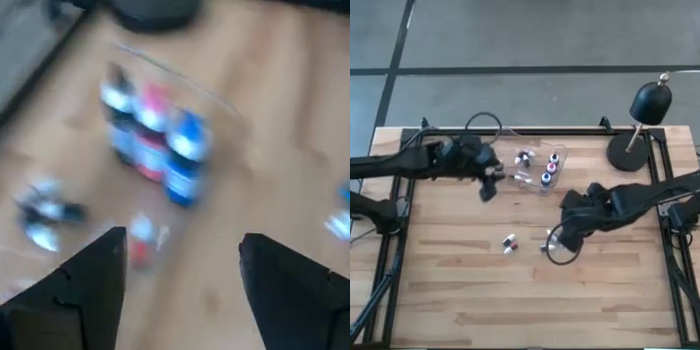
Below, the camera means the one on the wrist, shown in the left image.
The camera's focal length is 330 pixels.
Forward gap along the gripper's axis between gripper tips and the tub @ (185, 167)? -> Still 19.2 centimeters.
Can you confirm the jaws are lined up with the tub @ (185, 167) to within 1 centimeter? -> No
